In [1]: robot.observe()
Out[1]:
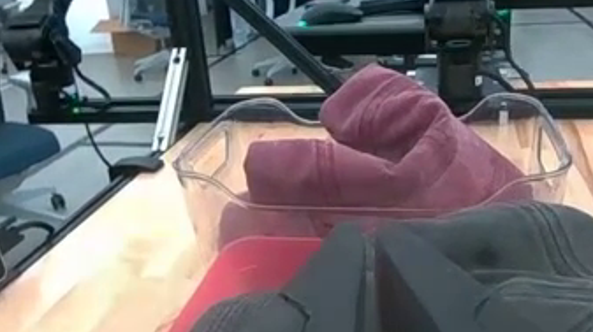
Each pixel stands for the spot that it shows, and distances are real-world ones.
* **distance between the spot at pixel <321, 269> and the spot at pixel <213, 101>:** 763 millimeters.
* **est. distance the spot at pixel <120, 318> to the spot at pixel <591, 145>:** 510 millimeters.
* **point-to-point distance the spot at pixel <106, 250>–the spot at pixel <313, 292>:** 469 millimeters.
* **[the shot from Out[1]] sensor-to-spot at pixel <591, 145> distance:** 613 millimeters.
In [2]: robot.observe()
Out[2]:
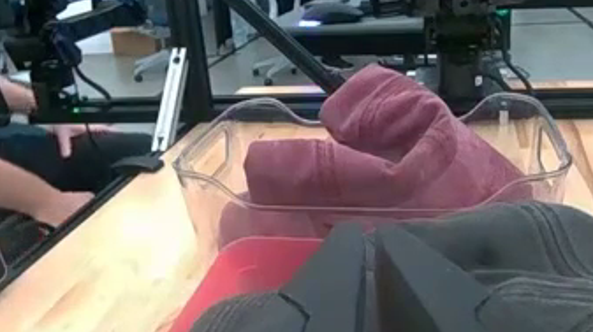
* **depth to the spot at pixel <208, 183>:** 386 millimeters.
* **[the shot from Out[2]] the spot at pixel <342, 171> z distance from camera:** 370 millimeters.
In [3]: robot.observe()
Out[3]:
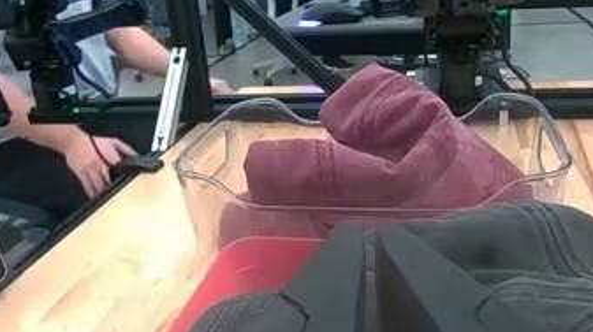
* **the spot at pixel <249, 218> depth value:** 381 millimeters.
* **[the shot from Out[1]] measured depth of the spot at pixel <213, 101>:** 827 millimeters.
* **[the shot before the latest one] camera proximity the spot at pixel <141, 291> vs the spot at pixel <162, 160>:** The spot at pixel <141, 291>.
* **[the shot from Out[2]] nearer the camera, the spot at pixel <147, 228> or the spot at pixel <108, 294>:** The spot at pixel <108, 294>.
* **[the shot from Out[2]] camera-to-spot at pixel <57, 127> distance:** 878 millimeters.
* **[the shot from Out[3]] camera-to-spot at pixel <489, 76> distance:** 709 millimeters.
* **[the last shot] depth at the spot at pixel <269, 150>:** 384 millimeters.
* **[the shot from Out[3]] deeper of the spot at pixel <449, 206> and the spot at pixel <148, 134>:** The spot at pixel <148, 134>.
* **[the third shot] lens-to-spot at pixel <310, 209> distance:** 374 millimeters.
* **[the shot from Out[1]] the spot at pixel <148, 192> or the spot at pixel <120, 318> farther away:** The spot at pixel <148, 192>.
